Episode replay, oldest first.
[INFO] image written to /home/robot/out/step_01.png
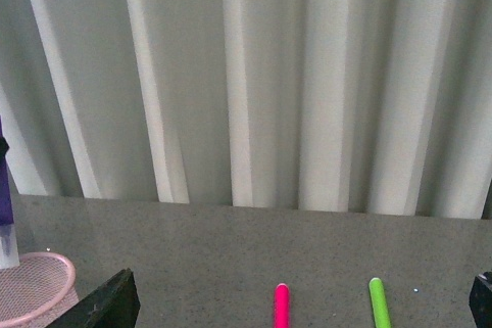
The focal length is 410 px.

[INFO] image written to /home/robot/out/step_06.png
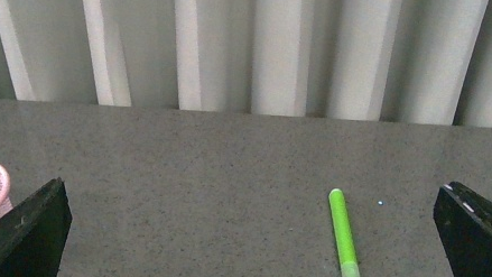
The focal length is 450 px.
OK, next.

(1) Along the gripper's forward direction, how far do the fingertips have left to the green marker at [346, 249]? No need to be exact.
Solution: It's 0.21 m.
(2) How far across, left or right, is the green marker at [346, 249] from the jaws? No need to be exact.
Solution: Looks like 0.12 m right.
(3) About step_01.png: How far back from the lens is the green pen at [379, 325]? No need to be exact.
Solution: Estimated at 0.42 m.
